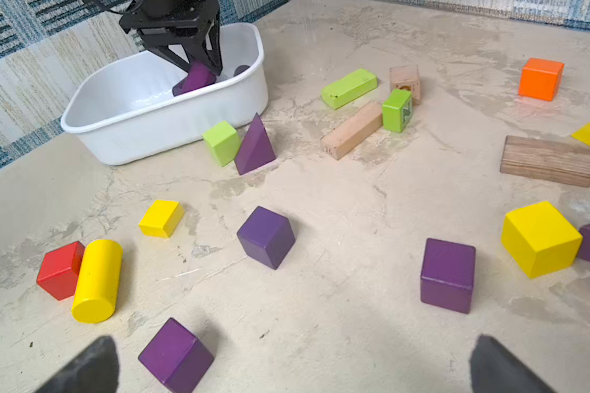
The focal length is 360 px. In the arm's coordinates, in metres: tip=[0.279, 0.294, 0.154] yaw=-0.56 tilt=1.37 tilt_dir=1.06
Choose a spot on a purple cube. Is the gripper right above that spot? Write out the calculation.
Purple cube: at (175, 355)
Spot straight below the gripper: below the picture
Gap right in the picture ~ -0.102 m
Gap up in the picture ~ 0.060 m
Picture right, in the arm's axes = (cos(yaw), sin(yaw)) = (cos(-0.56), sin(-0.56)) = (0.847, -0.531)
Picture up, in the arm's axes = (-sin(yaw), cos(yaw)) = (0.531, 0.847)
Move = gap right * picture right + gap up * picture up = -0.102 * (0.847, -0.531) + 0.060 * (0.531, 0.847) = (-0.055, 0.105) m
Goal = tip + move = (0.279, 0.294) + (-0.055, 0.105) = (0.224, 0.399) m
Length of the move = sqrt((-0.055)**2 + 0.105**2) = 0.119 m
Lined up (within 0.02 m)? 0.119 >= 0.02, so no
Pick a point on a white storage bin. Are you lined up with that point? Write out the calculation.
White storage bin: at (126, 118)
Spot straight below the gripper: below the picture
Gap right in the picture ~ -0.203 m
Gap up in the picture ~ 0.281 m
Picture right, in the arm's axes = (cos(yaw), sin(yaw)) = (cos(-0.56), sin(-0.56)) = (0.847, -0.531)
Picture up, in the arm's axes = (-sin(yaw), cos(yaw)) = (0.531, 0.847)
Move = gap right * picture right + gap up * picture up = -0.203 * (0.847, -0.531) + 0.281 * (0.531, 0.847) = (-0.023, 0.346) m
Goal = tip + move = (0.279, 0.294) + (-0.023, 0.346) = (0.256, 0.640) m
Length of the move = sqrt((-0.023)**2 + 0.346**2) = 0.347 m
Lined up (within 0.02 m)? 0.347 >= 0.02, so no
